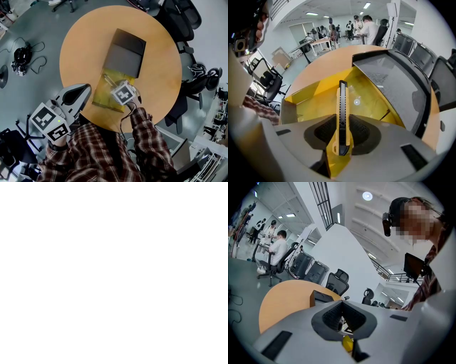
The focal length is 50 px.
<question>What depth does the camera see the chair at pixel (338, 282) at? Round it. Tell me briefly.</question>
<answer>About 1.0 m.</answer>
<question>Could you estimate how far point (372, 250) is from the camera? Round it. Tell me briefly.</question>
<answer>5.7 m, roughly.</answer>
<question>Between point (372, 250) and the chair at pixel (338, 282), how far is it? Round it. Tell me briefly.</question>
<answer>roughly 6.7 m</answer>
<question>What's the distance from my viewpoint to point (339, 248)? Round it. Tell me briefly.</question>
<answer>Roughly 2.6 m.</answer>
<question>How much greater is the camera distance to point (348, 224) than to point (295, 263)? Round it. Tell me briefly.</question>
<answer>2.2 m, approximately.</answer>
